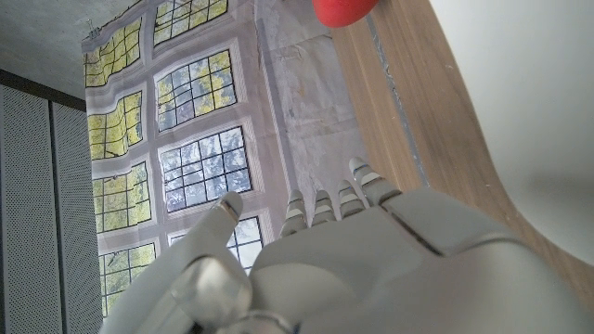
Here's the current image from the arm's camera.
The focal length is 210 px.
Prompt: What's the range from the camera to the spot at (316, 134)?
[A] 519 millimetres
[B] 736 millimetres
Response: A

Prompt: What depth does the camera see the spot at (115, 15) at?
[A] 821 millimetres
[B] 1236 millimetres
Response: A

Prompt: Which of the two, the spot at (499, 83) or the spot at (138, 263), is further from the camera?
[A] the spot at (138, 263)
[B] the spot at (499, 83)
Response: A

Prompt: does the spot at (274, 197) sit closer to the lens than the spot at (115, 254) does
[A] Yes
[B] No
Response: A

Prompt: how far is the spot at (115, 254) from the spot at (498, 66) in real life
[A] 2705 millimetres
[B] 866 millimetres
[C] 1531 millimetres
[D] 4781 millimetres
Response: B

Prompt: Guess how far the spot at (498, 66) is from the lens.
[A] 94 millimetres
[B] 66 millimetres
Response: A

